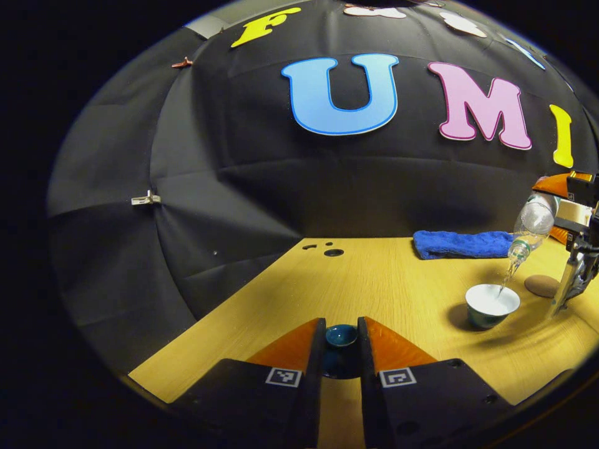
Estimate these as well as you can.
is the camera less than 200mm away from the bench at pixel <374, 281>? nope
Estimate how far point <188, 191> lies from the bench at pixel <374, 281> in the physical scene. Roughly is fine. Just about 640mm.
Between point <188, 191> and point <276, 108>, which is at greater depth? My answer is point <188, 191>.
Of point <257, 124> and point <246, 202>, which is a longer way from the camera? Point <246, 202> sits farther back.
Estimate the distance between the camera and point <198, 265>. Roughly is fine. About 649mm.
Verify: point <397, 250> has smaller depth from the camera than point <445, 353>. nope
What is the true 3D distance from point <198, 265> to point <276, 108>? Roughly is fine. About 640mm, straight-line.
